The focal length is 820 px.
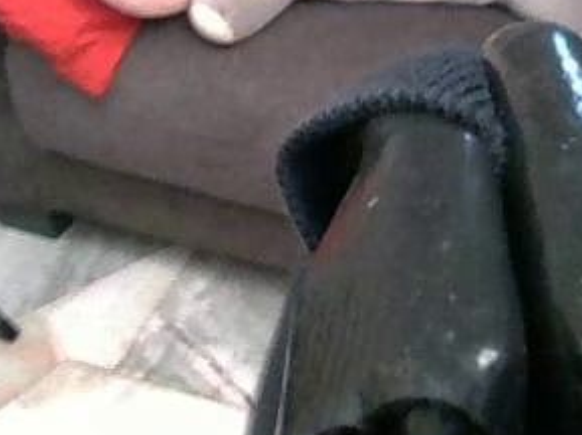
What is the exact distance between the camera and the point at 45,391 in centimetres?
116.3

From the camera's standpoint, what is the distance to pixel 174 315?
126.2cm

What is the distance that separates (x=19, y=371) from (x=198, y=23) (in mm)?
558

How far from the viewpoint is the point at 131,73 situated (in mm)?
1031

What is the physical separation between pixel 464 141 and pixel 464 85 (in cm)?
1.0

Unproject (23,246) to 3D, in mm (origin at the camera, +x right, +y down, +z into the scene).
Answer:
(-437, 44, 1390)

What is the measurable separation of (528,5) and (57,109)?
0.63 m

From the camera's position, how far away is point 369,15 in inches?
39.70

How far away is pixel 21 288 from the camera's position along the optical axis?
1.31 m

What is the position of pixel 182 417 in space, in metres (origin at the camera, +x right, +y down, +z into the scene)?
(-0.140, 0.260, 1.123)

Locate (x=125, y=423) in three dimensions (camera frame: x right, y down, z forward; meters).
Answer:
(-0.212, 0.265, 1.118)

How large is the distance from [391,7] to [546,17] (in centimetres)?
19.6

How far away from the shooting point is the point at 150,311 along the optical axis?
1.27 meters

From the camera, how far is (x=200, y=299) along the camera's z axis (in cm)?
128.5

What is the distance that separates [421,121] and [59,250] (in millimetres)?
1363

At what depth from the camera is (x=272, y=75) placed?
97.9 cm

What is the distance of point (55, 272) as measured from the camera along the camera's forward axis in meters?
1.34
